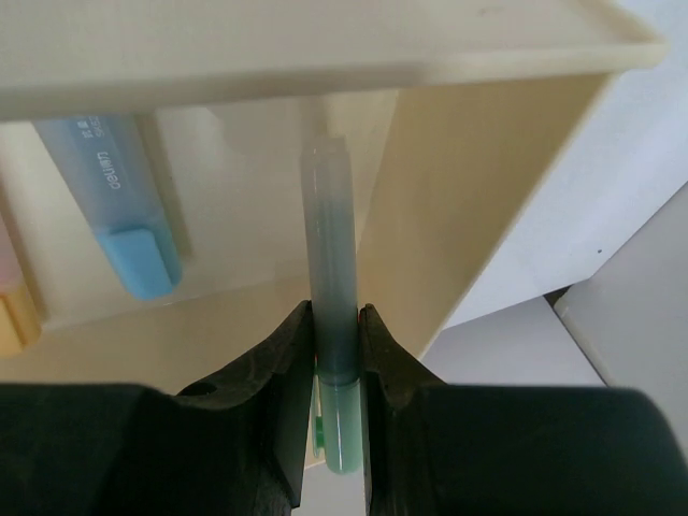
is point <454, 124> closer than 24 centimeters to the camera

Yes.

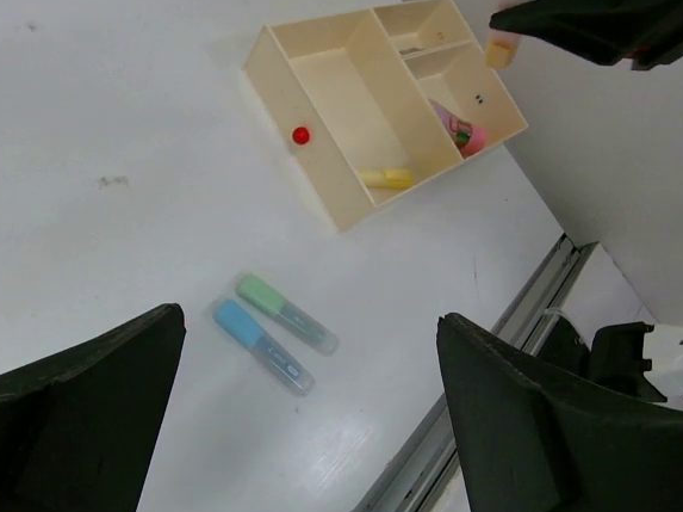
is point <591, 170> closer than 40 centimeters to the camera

No.

